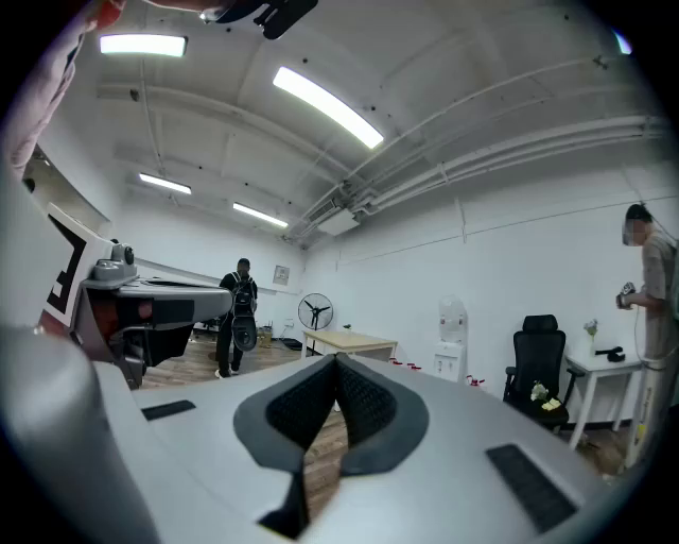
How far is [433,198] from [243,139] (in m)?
3.12

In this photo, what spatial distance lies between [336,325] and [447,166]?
3.13 metres

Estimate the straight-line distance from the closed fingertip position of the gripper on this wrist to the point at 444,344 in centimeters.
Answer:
178.5

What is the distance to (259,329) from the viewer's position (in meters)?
3.85

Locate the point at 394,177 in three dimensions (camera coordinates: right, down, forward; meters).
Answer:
(0.942, -1.665, 2.417)

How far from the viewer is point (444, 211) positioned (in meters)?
1.92

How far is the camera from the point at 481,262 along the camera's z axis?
144.8 cm

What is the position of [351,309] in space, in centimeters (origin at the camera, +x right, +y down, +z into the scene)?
(23.5, 65.1, 295.4)

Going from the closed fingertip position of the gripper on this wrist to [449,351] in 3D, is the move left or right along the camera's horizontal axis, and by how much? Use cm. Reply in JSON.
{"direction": "right", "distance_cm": 108.7}

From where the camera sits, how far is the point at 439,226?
6.380 feet

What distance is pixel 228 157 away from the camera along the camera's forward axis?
2.06 metres

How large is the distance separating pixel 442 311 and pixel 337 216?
2.32 m

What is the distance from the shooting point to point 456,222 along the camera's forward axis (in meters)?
1.76

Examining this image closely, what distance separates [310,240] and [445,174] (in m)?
3.88

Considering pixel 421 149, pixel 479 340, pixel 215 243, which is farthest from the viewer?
pixel 215 243

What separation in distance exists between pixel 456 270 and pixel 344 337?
1669 millimetres

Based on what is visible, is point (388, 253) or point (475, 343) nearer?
point (475, 343)

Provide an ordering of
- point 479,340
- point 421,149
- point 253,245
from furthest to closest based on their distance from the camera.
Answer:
point 253,245
point 421,149
point 479,340

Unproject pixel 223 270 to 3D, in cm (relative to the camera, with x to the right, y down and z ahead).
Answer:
(-295.7, -12.0, 356.2)

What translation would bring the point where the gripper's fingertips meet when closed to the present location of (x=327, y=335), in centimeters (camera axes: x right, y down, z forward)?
(-15.9, 78.4, 203.6)

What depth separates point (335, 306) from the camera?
3358 mm

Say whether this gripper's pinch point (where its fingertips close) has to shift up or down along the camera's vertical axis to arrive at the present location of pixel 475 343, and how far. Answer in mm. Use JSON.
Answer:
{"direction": "down", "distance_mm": 670}

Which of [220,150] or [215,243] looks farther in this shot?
[215,243]

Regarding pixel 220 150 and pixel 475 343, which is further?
pixel 220 150

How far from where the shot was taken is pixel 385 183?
2546 mm

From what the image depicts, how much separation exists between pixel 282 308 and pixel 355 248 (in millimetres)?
2807

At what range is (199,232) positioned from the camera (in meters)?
3.24
